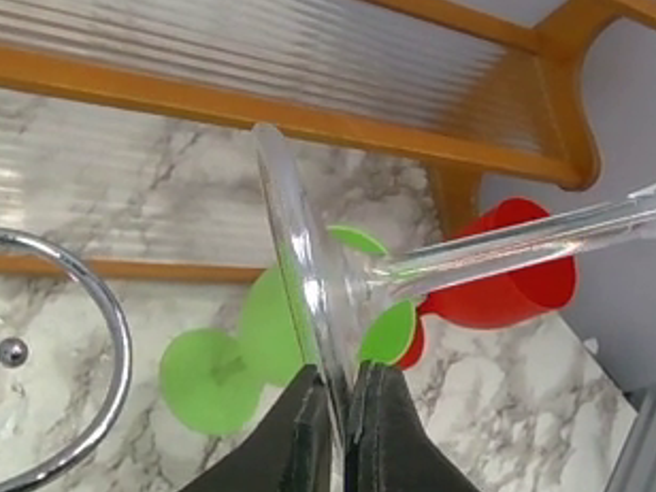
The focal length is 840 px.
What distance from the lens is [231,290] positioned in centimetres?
61.6

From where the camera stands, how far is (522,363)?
773 mm

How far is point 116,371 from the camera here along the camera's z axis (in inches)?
20.04

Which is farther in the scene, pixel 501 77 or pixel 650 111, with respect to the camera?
pixel 650 111

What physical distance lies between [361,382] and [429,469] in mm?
38

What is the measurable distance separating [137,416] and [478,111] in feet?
1.118

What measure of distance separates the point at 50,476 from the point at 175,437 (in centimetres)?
8.9

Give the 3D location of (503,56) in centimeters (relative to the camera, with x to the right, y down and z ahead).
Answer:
(14.8, -15.8, 69.7)

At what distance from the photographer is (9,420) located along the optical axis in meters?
0.490

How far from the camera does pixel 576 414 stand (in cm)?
78.9

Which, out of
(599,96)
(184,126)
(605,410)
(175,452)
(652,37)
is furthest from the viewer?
(605,410)

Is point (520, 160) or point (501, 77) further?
point (501, 77)

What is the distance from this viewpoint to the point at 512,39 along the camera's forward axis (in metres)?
0.693

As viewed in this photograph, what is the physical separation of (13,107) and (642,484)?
654 mm

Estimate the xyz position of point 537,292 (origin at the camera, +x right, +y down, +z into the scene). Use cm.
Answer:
(14.8, 3.3, 57.9)

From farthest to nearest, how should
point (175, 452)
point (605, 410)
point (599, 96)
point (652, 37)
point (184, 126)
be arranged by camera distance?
point (605, 410) > point (599, 96) > point (652, 37) > point (184, 126) > point (175, 452)

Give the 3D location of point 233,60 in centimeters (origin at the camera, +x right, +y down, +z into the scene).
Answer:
(-7.0, -13.8, 63.5)

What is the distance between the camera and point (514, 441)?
72.4 cm

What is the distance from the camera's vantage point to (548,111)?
69.1 cm

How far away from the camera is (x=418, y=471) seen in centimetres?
9.2

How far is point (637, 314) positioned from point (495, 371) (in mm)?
197

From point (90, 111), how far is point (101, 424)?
23.3cm
